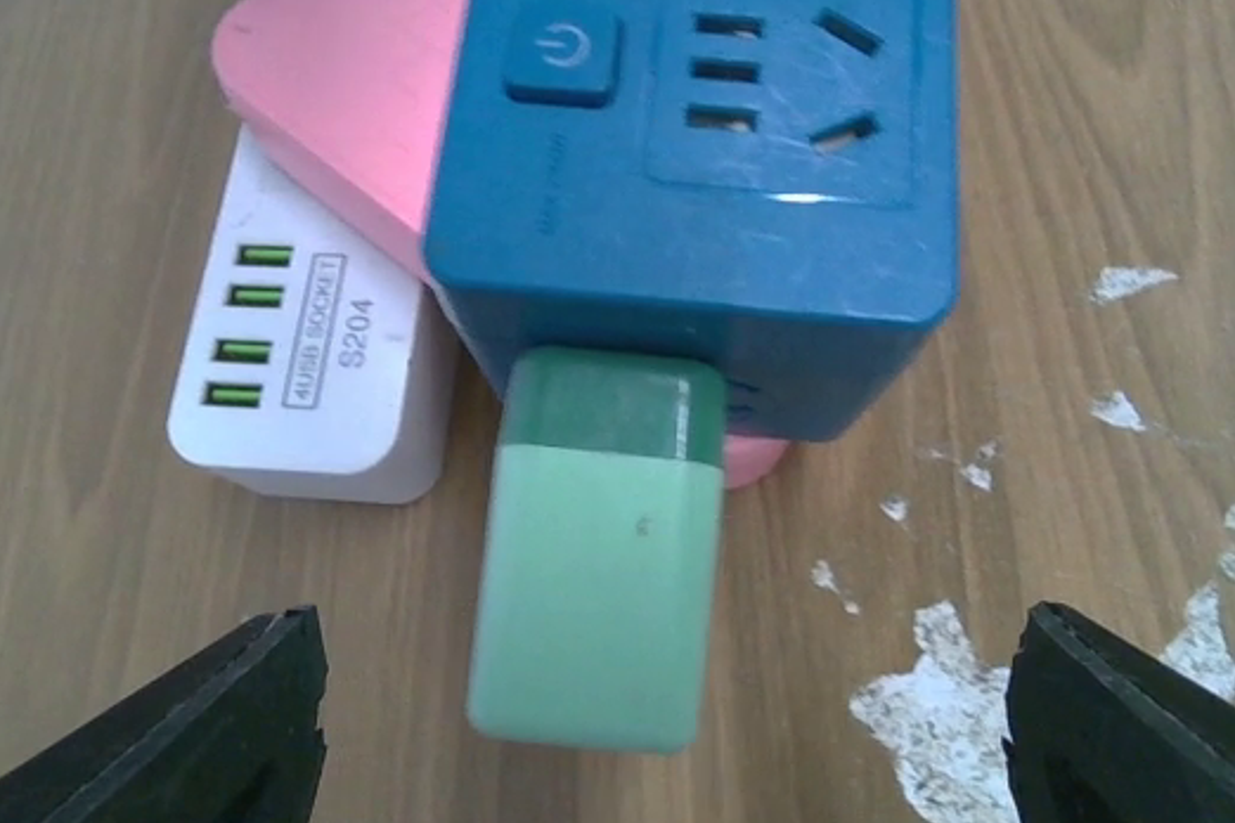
1. To move the pink rounded box at (334,60) farther from the frame's centre, would a left or right pan of the camera help?
right
2. If this photo were placed immediately to the left of another photo, would the pink rounded box at (334,60) be closer to the join than to this photo's outer edge?
no
